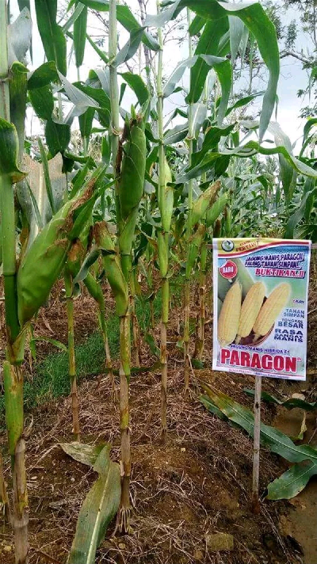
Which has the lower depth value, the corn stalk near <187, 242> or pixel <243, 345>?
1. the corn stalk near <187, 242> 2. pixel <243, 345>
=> 2.
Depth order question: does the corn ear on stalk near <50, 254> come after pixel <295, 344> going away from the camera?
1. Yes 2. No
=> 2.
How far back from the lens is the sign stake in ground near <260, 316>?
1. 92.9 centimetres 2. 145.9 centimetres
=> 2.
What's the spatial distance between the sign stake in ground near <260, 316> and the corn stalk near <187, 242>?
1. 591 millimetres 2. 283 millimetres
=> 1.
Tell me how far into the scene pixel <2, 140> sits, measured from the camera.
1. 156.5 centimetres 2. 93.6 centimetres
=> 2.
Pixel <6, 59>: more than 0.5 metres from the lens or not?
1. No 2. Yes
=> 2.
